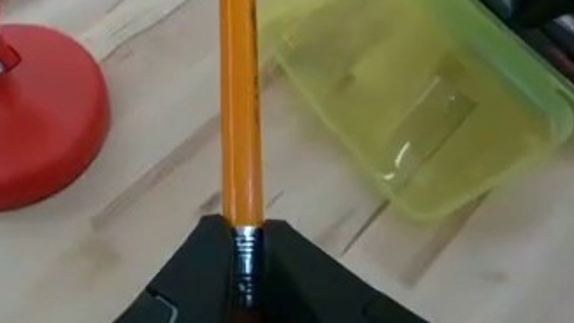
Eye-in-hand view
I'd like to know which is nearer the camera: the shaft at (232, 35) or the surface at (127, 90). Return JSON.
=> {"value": "shaft at (232, 35)"}
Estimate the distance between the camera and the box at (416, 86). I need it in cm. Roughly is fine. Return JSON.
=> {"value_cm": 45}
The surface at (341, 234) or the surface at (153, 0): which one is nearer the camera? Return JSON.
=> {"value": "surface at (341, 234)"}
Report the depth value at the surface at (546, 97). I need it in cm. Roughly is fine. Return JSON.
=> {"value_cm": 46}
